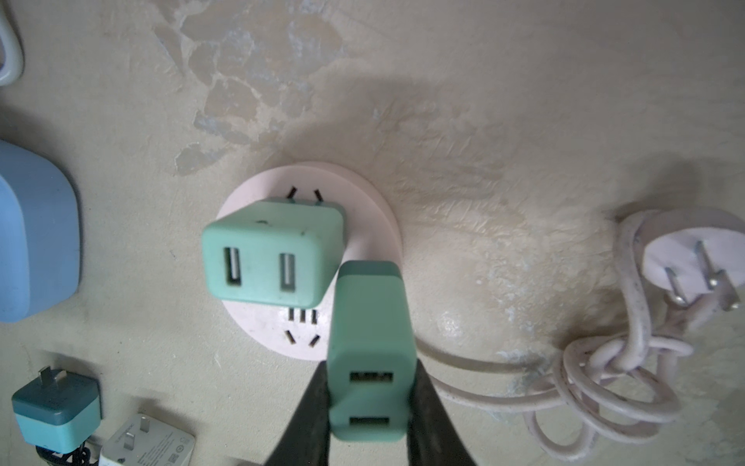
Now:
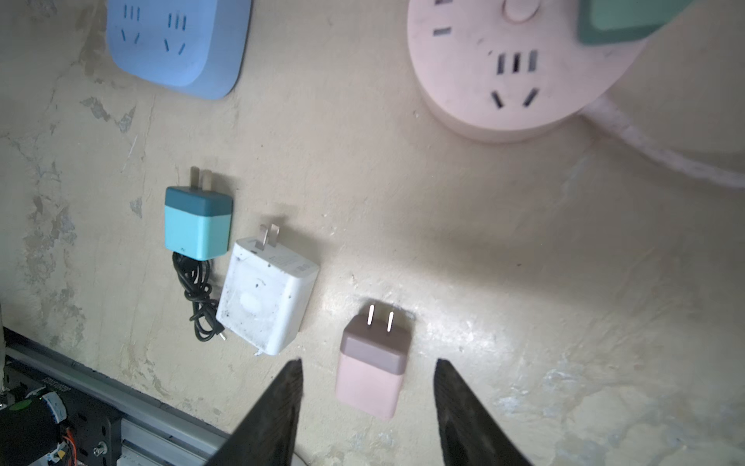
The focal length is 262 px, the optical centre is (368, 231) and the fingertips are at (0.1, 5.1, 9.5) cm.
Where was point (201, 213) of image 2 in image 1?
[58, 423]
